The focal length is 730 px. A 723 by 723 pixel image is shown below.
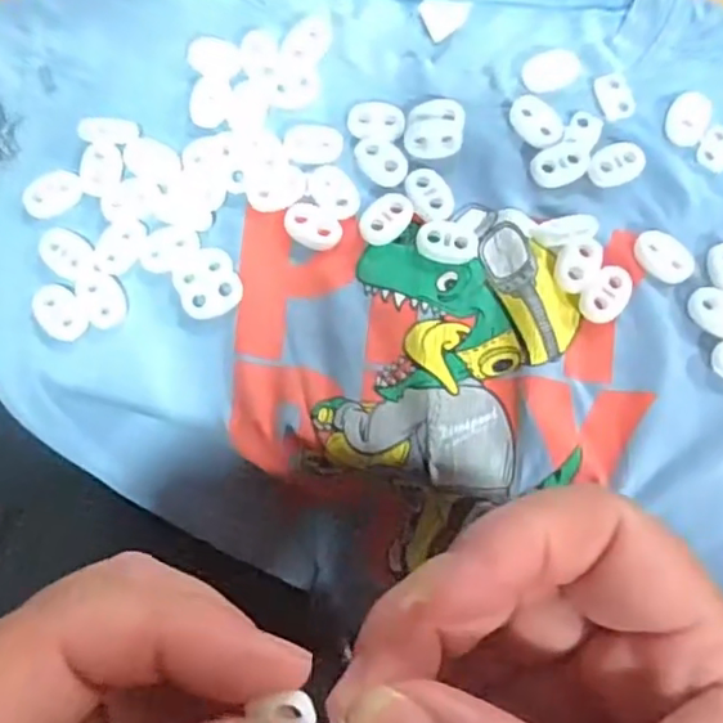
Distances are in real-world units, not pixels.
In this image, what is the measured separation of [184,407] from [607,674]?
0.17m

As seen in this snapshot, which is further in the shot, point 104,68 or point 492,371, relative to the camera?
point 104,68

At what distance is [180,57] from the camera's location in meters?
0.30

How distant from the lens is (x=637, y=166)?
0.28 meters

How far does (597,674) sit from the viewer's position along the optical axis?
0.460 feet

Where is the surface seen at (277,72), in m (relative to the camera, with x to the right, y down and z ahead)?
(-0.034, -0.115, 0.291)

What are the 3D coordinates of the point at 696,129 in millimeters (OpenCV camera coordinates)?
(131, -91, 286)

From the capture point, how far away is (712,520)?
246 mm

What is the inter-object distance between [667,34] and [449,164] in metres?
0.11

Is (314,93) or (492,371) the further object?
(314,93)

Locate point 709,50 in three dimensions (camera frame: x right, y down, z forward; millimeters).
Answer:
(142, -126, 297)

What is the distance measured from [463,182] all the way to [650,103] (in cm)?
8.3

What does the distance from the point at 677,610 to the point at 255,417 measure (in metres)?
0.16

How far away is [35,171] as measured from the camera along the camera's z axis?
0.924ft

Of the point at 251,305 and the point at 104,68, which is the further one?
the point at 104,68

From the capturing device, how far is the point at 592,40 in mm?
301

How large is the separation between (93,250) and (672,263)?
21.3 centimetres

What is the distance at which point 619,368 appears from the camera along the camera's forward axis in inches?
10.30

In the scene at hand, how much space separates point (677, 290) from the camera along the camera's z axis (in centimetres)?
26.8

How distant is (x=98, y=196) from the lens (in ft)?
0.91

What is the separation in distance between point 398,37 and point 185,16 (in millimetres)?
87
